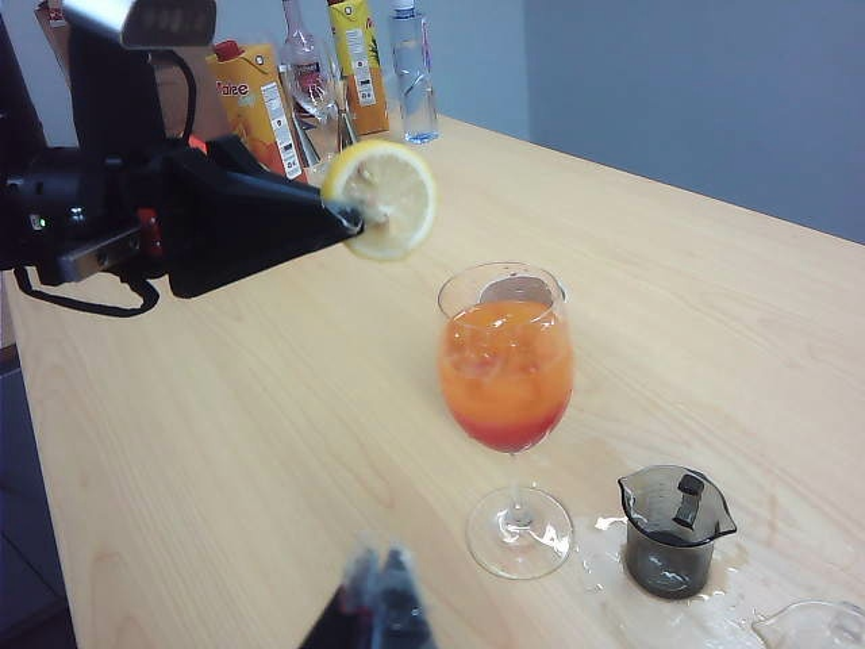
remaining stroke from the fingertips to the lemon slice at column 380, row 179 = 0.205 m
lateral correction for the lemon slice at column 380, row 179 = left
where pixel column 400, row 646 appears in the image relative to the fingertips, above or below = below
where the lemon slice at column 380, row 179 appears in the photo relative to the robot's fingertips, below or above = above
